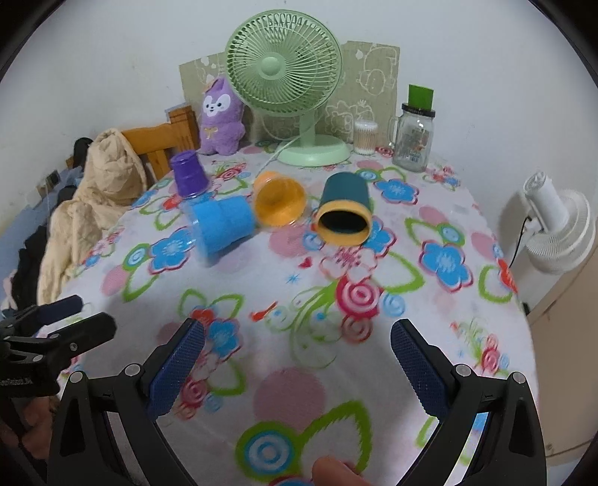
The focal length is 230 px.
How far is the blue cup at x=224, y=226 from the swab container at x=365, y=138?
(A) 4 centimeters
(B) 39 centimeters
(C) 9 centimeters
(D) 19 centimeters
B
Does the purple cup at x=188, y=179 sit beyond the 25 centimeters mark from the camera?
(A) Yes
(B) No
A
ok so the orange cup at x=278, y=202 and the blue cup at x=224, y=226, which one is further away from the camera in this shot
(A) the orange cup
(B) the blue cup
A
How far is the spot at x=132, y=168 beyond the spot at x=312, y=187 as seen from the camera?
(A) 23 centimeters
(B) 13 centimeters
A
